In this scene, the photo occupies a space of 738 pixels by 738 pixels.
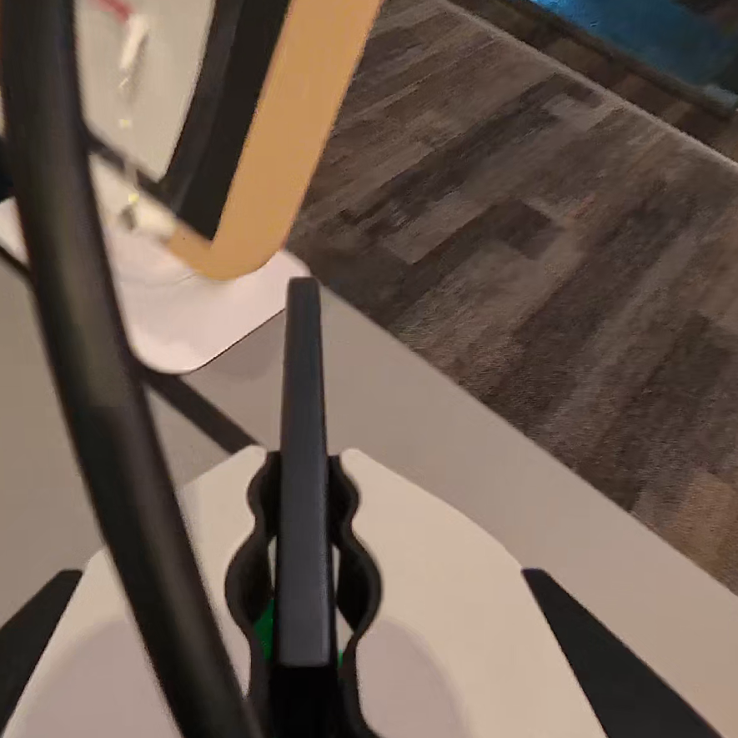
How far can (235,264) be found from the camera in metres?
0.375

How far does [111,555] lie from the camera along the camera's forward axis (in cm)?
5.1

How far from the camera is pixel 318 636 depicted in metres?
0.090

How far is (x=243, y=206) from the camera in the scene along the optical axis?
364 millimetres

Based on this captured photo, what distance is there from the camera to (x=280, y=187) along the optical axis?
353 millimetres

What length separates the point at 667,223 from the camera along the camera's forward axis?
2.194 m

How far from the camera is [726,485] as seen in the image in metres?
1.542

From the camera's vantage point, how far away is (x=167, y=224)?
0.383 m
